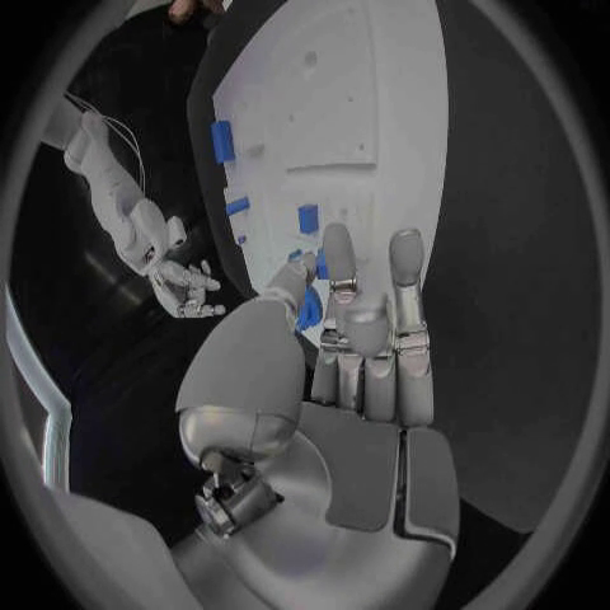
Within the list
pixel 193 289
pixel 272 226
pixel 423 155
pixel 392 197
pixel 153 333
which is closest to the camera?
pixel 423 155

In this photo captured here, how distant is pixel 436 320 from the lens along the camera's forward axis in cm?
12.5

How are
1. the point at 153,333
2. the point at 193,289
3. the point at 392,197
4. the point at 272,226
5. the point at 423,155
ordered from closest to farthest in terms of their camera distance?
the point at 423,155 → the point at 392,197 → the point at 272,226 → the point at 193,289 → the point at 153,333

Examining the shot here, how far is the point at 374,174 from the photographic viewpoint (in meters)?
0.112

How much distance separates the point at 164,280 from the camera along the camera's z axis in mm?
264

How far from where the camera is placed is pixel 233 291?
1169 millimetres

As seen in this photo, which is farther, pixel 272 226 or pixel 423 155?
pixel 272 226

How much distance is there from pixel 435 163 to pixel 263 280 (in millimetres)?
329

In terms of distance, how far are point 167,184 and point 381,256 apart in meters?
1.187

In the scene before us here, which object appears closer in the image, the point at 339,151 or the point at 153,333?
the point at 339,151

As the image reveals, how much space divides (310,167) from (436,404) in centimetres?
25.1

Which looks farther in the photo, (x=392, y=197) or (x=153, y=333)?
(x=153, y=333)

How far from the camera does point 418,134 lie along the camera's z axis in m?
0.075

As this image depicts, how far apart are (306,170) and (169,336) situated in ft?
4.147

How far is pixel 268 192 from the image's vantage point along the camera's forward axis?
21.2cm

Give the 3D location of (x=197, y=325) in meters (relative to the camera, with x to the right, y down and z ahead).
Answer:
(-0.722, 0.104, 0.997)

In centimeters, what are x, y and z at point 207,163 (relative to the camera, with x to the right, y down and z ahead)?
(-27.0, -30.7, 36.0)

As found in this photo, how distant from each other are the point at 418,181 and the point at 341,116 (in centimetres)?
7.0

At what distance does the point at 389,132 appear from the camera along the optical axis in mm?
88

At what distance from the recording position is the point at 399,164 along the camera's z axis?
9.5 centimetres

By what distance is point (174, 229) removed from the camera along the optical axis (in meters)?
0.270

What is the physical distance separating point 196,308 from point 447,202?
1.324 feet

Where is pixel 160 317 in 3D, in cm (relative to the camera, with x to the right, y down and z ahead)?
(-114.7, 6.8, 106.0)
